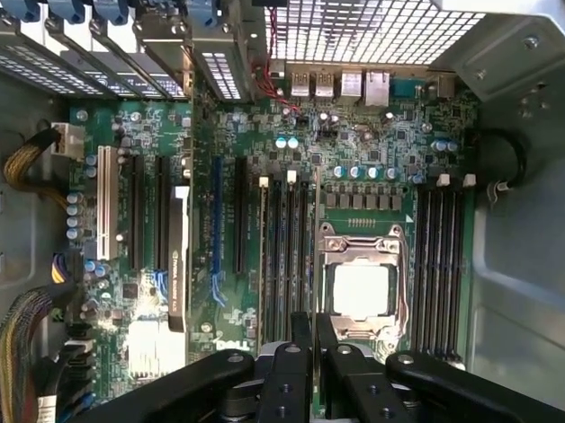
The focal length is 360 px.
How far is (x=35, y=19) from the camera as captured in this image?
162 mm

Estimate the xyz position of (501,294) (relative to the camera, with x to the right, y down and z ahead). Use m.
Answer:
(0.156, 0.059, 0.249)

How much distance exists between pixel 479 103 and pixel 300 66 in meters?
0.15

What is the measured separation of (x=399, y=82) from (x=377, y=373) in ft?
0.76

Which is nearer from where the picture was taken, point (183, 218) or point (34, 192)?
point (183, 218)

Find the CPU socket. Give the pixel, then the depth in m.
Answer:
(361,287), 0.275 m

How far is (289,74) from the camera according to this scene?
259mm

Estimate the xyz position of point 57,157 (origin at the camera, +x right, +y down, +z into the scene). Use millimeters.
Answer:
(-169, -41, 264)

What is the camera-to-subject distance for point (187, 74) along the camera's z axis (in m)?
0.21

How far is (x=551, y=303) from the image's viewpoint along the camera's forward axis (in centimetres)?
20.1

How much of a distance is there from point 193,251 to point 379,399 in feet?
0.50

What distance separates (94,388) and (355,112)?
0.30 metres

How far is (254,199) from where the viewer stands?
27.9cm

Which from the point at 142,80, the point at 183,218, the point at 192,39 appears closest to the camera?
the point at 192,39

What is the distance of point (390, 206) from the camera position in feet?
0.91

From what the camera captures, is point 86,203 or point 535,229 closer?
point 535,229

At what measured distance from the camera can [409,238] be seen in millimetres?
282

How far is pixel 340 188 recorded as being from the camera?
278 millimetres
